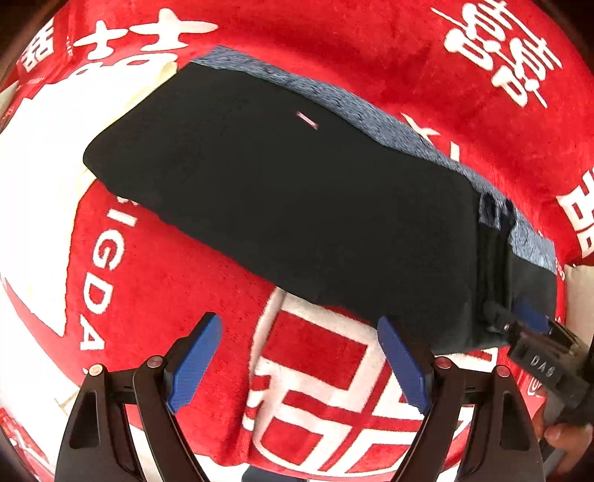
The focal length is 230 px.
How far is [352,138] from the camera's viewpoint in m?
0.176

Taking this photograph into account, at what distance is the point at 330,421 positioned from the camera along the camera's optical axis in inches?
5.68

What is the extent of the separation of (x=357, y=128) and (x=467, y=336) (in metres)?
0.206

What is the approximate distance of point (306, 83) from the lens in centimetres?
16.6

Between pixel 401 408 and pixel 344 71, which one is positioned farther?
pixel 344 71

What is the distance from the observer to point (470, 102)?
175 mm

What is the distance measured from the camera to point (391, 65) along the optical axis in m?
0.183

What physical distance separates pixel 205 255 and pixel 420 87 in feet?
0.963

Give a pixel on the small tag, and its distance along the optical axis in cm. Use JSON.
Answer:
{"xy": [307, 121], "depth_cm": 16.6}

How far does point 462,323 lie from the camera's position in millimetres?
150

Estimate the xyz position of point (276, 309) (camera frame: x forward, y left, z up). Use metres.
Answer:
(0.162, 0.018, -0.042)

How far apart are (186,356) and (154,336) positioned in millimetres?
104

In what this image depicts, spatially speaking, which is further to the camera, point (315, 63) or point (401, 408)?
point (315, 63)

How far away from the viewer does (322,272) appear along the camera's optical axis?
0.149 m

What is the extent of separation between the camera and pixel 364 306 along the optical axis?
151mm

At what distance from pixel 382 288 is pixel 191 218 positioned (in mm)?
140

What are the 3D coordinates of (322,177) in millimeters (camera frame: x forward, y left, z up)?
(162, -16, 55)
